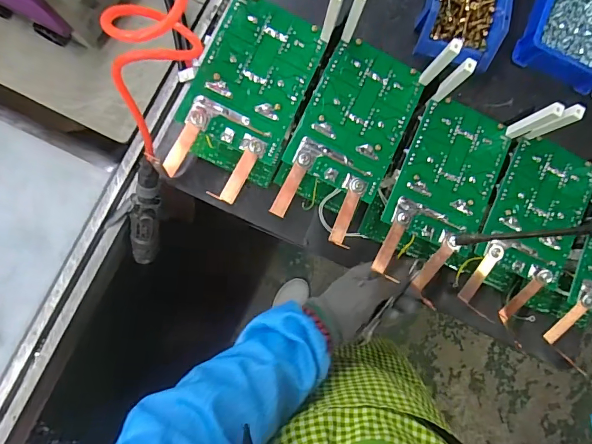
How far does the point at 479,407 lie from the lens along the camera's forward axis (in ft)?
4.203

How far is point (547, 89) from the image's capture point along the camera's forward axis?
0.607m

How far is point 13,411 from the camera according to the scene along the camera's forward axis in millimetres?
560

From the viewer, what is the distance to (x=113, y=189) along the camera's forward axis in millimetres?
577

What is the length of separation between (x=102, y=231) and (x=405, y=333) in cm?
99.8

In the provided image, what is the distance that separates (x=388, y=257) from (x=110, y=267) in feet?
1.299

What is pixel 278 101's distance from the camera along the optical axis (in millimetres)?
449

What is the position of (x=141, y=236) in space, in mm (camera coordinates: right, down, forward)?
(-212, 20, 588)

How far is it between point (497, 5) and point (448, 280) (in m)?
0.395

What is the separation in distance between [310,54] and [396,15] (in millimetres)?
230

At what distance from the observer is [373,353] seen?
24.08 inches

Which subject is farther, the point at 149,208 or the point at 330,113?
the point at 149,208

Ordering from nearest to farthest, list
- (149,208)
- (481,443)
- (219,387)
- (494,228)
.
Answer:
(219,387) → (494,228) → (149,208) → (481,443)

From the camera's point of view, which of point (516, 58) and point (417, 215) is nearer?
point (417, 215)

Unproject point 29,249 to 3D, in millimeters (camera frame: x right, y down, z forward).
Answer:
(-344, 36, 565)

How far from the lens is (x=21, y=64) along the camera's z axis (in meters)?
0.581

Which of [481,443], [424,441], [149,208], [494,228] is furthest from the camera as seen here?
[481,443]

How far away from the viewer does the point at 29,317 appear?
0.566 metres

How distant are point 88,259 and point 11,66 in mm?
279

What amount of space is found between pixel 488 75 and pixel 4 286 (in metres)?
0.733

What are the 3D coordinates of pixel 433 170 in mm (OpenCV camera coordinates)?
(159, -60, 456)

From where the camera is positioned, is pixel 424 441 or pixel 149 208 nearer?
pixel 424 441

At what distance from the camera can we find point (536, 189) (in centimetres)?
45.9
